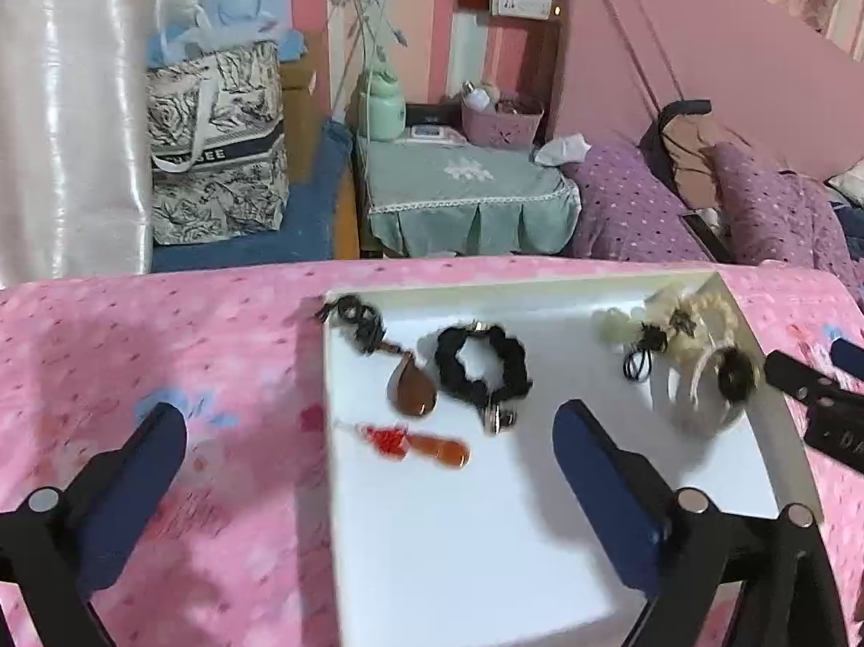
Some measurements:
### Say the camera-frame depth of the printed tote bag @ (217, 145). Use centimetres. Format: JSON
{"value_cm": 64.6}

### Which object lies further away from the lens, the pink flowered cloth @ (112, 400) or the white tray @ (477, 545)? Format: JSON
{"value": "pink flowered cloth"}

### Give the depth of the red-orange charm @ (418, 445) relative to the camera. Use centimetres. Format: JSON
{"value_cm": 24.4}

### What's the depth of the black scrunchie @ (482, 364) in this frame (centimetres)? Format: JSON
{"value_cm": 28.3}

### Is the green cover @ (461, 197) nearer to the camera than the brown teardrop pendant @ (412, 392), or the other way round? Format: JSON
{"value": "brown teardrop pendant"}

